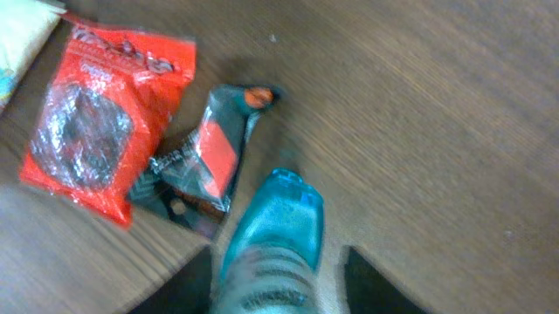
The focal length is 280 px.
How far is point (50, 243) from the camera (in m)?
0.25
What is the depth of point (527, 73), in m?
0.24
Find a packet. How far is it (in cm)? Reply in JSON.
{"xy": [125, 74], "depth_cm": 21.2}
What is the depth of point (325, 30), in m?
0.25
